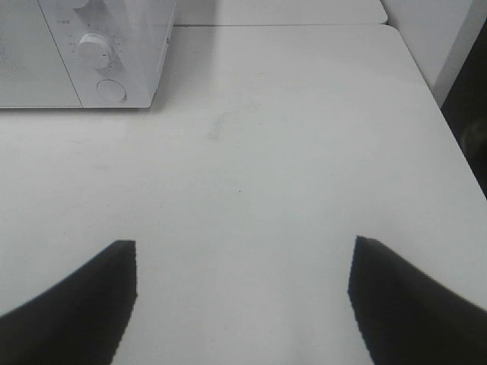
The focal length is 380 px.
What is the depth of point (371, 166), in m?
0.467
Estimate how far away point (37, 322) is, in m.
0.073
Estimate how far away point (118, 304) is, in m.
0.103
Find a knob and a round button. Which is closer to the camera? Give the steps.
Knob: at (95, 51), depth: about 43.3 cm
Round button: at (110, 90), depth: about 49.4 cm
Compare the depths: 43.3 < 49.4
Closer: knob
